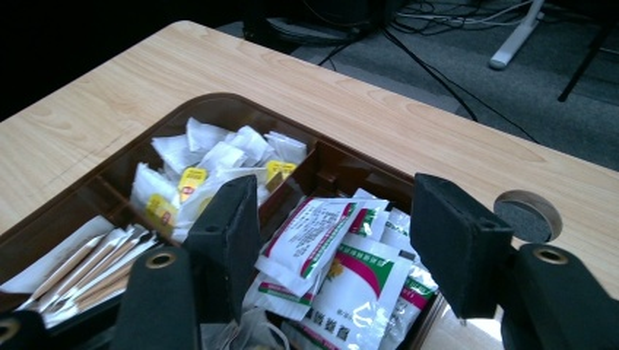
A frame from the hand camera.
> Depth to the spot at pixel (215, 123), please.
11.9in.
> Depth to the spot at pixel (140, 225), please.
9.4in.
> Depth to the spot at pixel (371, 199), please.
9.2in.
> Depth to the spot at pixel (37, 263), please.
8.5in.
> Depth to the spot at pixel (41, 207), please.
8.8in.
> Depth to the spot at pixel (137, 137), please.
10.2in.
